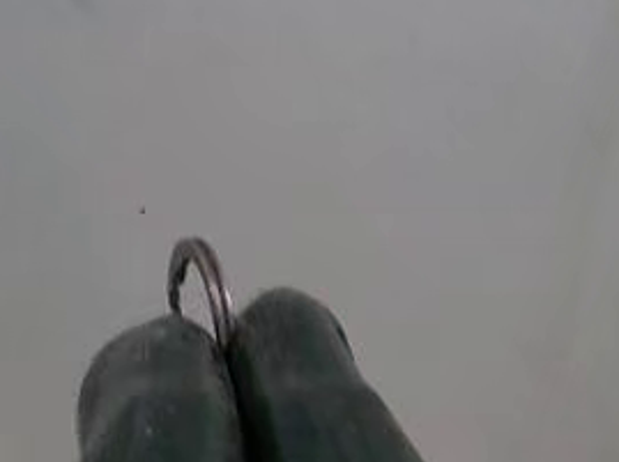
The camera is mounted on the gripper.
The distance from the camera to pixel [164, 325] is 8.9 centimeters.
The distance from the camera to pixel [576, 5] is 57.3 centimeters.
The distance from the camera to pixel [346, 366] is 8.2 centimeters.
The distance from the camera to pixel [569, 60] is 58.8 centimeters.
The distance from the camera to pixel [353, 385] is 7.8 centimeters.
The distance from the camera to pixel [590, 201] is 63.2 centimeters.
